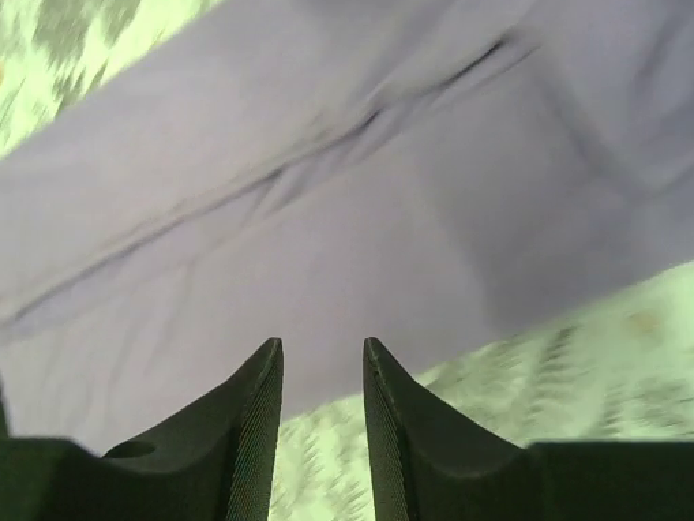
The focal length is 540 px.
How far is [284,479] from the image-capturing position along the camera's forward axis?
293 mm

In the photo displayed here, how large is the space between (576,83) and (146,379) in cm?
28.9

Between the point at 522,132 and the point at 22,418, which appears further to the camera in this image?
the point at 22,418

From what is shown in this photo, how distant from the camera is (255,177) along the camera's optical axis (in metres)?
0.30

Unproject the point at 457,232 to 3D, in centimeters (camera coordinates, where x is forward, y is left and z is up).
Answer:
(25.7, -5.2, 1.3)

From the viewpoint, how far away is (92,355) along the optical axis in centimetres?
35.2

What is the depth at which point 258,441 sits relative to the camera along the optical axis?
3.70 inches

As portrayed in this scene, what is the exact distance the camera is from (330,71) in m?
0.28

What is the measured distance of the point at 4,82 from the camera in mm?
390

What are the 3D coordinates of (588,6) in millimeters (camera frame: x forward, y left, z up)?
(238, -104, 110)

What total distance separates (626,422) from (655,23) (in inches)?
6.56

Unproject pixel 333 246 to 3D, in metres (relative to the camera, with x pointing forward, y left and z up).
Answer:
(0.282, 0.007, 0.007)

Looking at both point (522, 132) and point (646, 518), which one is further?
point (522, 132)

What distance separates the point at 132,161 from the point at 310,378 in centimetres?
18.0

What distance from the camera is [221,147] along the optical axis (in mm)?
312

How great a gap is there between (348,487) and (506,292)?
13.1cm

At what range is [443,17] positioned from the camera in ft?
0.86

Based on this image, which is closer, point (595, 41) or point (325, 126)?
point (595, 41)

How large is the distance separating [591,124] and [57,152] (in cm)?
33.4

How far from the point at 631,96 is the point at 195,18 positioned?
241mm

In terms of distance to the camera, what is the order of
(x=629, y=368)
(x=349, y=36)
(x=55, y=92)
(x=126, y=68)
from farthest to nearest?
(x=55, y=92)
(x=126, y=68)
(x=349, y=36)
(x=629, y=368)

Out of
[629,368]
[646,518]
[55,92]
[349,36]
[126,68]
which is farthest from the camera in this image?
[55,92]

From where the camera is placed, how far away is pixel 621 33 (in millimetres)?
233
